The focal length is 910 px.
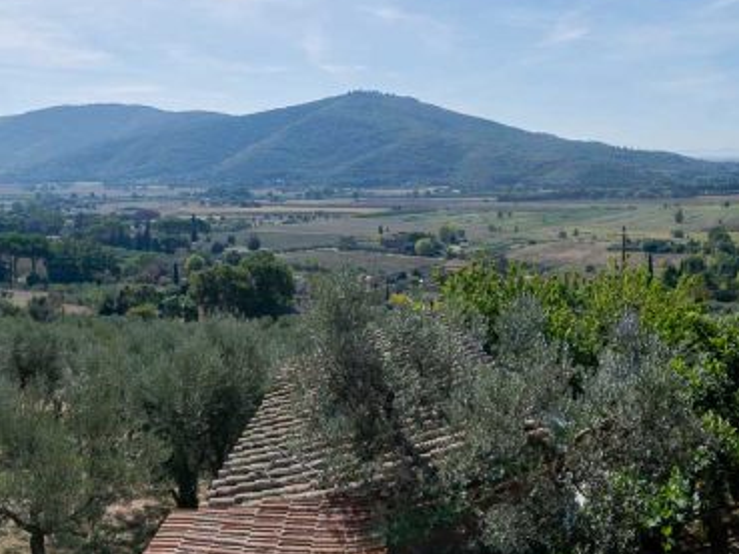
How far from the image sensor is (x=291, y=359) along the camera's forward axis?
513 inches

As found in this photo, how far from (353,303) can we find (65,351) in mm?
15068

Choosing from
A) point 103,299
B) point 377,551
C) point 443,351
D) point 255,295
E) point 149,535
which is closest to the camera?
point 377,551

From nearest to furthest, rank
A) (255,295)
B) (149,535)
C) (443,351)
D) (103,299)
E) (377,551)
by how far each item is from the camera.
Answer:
(377,551) < (443,351) < (149,535) < (255,295) < (103,299)

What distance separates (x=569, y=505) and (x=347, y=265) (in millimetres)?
6204

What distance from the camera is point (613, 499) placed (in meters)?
9.01

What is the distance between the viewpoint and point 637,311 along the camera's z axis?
16.1 metres

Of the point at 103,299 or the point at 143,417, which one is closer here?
the point at 143,417

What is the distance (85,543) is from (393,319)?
7789 millimetres

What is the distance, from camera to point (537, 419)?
10330 mm

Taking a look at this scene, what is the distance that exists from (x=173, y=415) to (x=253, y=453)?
5.74m

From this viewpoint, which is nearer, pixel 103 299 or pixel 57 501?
pixel 57 501

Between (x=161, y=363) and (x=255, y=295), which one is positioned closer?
(x=161, y=363)

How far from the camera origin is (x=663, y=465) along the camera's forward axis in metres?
9.37

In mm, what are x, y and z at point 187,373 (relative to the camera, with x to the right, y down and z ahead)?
(-3600, 1877, 18469)

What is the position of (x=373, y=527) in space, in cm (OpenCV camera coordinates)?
(6, 252, 952)

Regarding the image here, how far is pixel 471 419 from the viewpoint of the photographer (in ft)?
33.1

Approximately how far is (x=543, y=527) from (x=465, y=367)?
114 inches

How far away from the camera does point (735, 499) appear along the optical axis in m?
9.23

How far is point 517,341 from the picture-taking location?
13.3 meters

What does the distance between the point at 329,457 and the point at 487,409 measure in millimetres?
2139

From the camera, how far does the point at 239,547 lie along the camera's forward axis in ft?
30.7

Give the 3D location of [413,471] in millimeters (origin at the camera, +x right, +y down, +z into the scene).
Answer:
(501, 2106, 10185)
